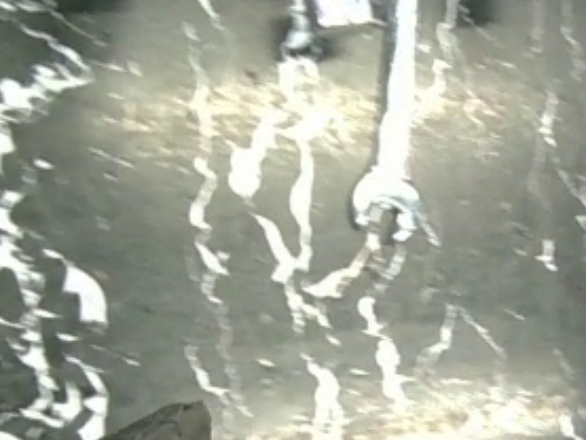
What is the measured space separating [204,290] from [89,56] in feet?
0.37

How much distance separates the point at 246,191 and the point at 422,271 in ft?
0.31

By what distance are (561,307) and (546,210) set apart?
0.05 meters

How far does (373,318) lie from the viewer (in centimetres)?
45.0

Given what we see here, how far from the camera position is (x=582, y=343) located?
471 mm

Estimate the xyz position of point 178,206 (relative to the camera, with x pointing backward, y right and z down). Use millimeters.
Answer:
(-436, -49, -5)

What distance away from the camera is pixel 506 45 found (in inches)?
18.44

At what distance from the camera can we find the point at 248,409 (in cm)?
43.7

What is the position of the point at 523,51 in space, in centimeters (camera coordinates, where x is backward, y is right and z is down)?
(-47.0, 12.0, -8.7)

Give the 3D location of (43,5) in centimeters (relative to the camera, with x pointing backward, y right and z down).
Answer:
(-42.9, -10.1, -8.9)

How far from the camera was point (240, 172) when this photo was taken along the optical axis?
0.44 meters

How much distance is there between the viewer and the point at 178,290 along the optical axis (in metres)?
0.43

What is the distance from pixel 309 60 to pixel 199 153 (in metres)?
0.07

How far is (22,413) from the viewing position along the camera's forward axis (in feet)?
1.38

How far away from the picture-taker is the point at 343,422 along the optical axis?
44.5 centimetres

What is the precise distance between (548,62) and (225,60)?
165 millimetres

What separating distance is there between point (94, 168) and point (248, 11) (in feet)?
0.33

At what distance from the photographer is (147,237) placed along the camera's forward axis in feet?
1.42
